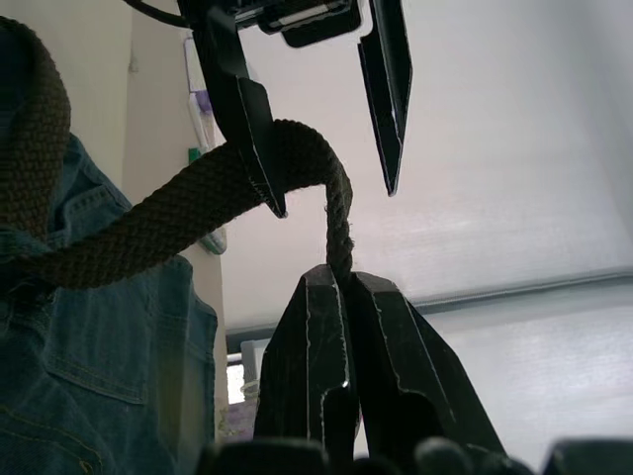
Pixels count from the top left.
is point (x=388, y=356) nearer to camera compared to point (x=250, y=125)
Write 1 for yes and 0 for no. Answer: 1
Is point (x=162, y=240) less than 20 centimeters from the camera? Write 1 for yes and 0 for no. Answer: 1
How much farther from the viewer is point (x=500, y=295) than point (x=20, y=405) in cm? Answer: roughly 73.8 centimeters
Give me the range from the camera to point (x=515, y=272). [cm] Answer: roughly 92.6 centimeters
